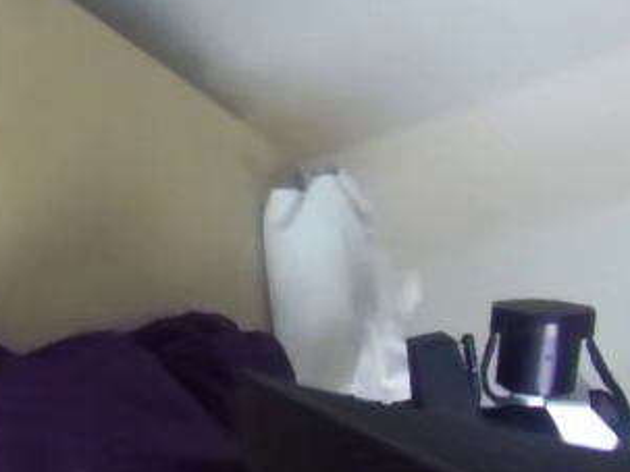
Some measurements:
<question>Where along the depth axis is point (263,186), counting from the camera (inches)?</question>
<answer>25.9 in</answer>
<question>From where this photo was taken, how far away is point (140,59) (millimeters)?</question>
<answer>498 mm</answer>
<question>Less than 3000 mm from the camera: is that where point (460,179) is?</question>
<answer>yep</answer>
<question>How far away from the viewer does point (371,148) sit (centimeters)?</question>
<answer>125.8 cm</answer>
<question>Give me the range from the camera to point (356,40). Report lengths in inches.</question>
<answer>36.0 in</answer>
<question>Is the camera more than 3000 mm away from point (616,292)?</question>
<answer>nope</answer>
